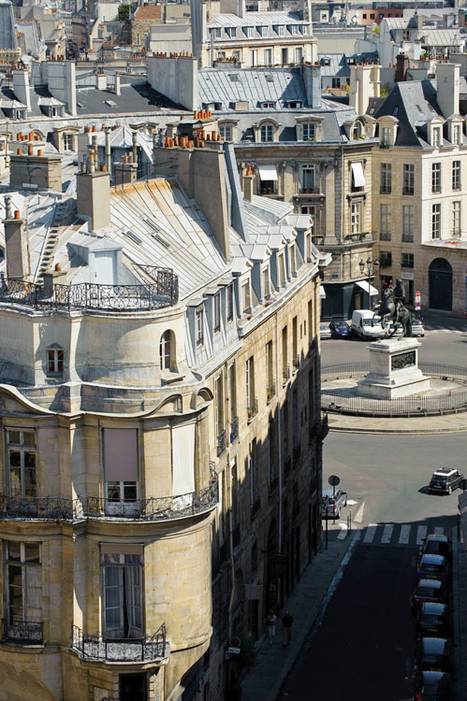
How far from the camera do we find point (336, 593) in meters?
72.2

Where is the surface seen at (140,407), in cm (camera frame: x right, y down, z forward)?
(-258, 160, 4806)

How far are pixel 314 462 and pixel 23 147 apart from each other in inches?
757

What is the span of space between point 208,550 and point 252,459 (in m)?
12.5

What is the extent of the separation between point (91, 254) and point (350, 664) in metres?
20.6

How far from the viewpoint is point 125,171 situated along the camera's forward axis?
6650 cm

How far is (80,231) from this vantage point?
54.8 m

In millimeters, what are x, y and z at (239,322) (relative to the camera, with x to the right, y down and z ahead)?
(197, -968, 60625)

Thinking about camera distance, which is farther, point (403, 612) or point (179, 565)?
point (403, 612)

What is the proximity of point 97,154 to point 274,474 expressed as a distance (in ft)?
48.4

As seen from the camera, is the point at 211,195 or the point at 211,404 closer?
the point at 211,404

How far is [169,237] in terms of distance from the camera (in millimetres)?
61094

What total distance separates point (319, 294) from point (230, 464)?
2176 centimetres

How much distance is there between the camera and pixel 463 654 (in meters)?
65.5

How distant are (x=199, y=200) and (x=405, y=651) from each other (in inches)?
740

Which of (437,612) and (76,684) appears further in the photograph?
(437,612)

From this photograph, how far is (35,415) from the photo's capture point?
158ft

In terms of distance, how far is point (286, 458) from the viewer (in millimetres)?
69438

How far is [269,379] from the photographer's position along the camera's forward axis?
66438 millimetres

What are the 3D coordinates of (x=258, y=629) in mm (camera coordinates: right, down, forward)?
(953, 10537, 65188)

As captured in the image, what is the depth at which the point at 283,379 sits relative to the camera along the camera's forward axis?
2714 inches
